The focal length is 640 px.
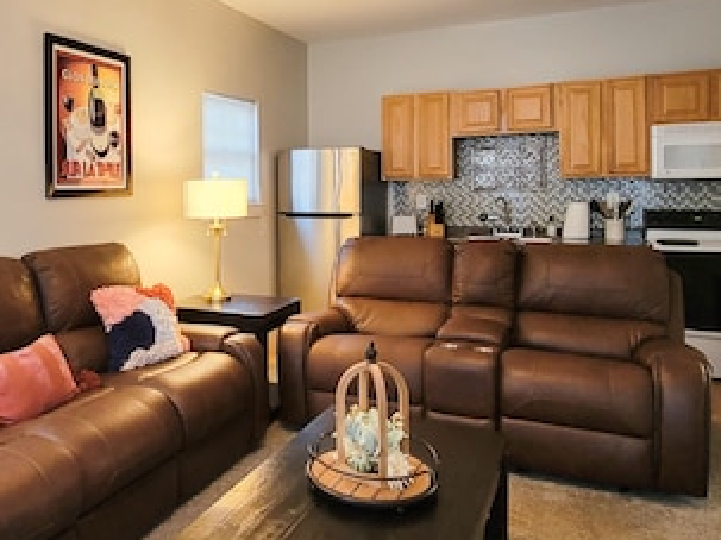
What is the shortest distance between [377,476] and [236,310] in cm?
184

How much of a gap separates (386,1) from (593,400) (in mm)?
3101

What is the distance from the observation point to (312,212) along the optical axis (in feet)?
17.3

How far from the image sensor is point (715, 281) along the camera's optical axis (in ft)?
15.4

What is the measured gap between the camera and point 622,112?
5013 mm

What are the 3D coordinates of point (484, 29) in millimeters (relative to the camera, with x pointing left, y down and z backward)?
(-996, -2043, -5466)

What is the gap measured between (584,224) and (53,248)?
154 inches

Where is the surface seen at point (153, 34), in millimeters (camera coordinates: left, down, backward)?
(1291, -1466, -3685)

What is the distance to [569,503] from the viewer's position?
2.97m

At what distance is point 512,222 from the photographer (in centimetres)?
561

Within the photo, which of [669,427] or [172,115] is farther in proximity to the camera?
[172,115]

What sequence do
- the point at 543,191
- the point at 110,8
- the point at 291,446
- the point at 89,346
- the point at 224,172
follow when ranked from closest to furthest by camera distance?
the point at 291,446 → the point at 89,346 → the point at 110,8 → the point at 224,172 → the point at 543,191

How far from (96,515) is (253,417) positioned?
1079mm

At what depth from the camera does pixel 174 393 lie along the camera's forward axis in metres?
2.55

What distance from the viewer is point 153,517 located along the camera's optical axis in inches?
96.0

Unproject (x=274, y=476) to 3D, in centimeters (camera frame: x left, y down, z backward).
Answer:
(27, 60, -195)

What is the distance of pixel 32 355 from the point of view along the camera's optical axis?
2.34 m

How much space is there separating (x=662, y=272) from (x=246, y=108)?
3.06m

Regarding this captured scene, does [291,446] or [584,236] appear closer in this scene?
[291,446]

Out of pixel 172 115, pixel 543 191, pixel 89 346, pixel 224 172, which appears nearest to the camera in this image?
pixel 89 346

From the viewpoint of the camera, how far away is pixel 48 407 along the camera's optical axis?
2.32 meters

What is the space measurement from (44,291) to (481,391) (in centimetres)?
206
